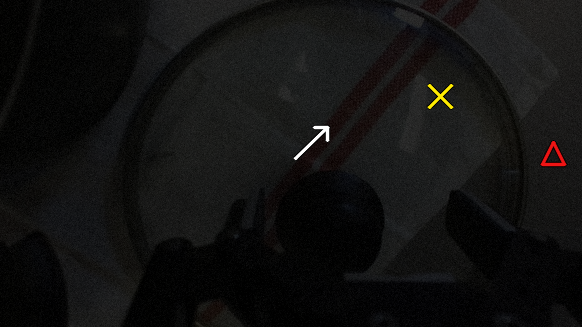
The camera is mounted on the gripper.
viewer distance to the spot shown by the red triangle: 21 centimetres
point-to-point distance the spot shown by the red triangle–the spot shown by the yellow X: 8 centimetres
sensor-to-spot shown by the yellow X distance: 20 centimetres
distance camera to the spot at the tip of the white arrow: 20 centimetres
